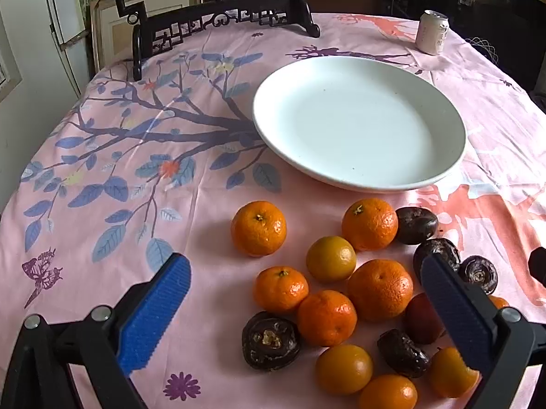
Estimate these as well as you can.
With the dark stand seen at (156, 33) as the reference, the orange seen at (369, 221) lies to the right in the picture.
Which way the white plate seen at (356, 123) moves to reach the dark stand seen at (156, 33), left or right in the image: left.
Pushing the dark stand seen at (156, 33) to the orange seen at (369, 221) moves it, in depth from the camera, closer
